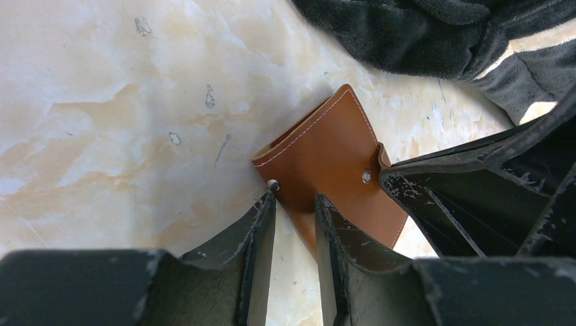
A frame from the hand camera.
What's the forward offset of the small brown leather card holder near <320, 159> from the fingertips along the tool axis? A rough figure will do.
About 2cm.
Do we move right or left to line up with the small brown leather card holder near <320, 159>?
That's right.
